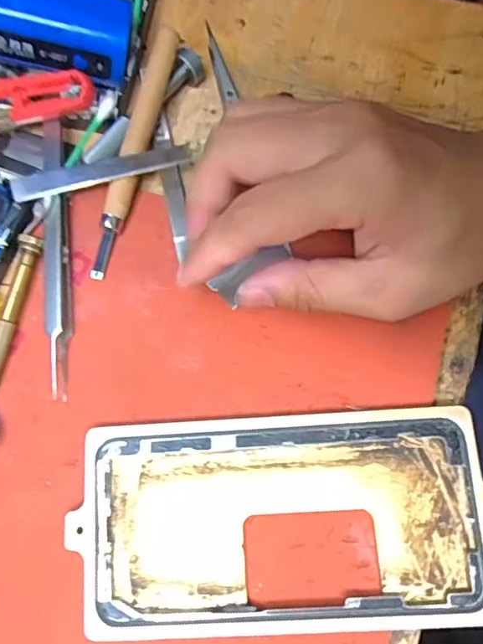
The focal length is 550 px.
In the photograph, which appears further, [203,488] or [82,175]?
[82,175]

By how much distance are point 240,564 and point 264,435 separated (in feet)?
0.177

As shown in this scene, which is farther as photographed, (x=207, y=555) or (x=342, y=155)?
(x=207, y=555)

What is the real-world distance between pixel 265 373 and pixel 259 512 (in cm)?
6.1

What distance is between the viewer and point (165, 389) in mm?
245

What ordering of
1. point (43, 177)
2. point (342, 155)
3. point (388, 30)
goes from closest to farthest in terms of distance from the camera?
point (342, 155)
point (43, 177)
point (388, 30)

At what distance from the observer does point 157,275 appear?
0.262 metres

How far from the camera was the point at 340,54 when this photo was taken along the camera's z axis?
30.5cm

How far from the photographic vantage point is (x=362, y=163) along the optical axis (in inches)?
7.68

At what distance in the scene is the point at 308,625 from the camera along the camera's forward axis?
0.207 m

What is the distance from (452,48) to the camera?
304 millimetres

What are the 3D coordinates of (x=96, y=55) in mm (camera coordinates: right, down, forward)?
(-70, -128, 271)

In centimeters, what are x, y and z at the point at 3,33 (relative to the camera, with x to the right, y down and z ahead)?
(-11.0, -13.3, 25.8)

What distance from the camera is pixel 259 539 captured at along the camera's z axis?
0.738 feet

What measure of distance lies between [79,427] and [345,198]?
148 millimetres

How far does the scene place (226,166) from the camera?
22.0 cm

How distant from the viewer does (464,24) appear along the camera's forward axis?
30.9 centimetres

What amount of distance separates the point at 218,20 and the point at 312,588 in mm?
291

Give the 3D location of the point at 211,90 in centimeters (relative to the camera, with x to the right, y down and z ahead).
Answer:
(-1.6, -12.2, 29.9)

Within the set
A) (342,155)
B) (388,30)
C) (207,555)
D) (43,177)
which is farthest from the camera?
(388,30)

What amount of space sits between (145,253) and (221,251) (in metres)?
0.064

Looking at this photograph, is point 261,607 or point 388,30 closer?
point 261,607

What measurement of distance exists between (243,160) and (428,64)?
14.5 centimetres
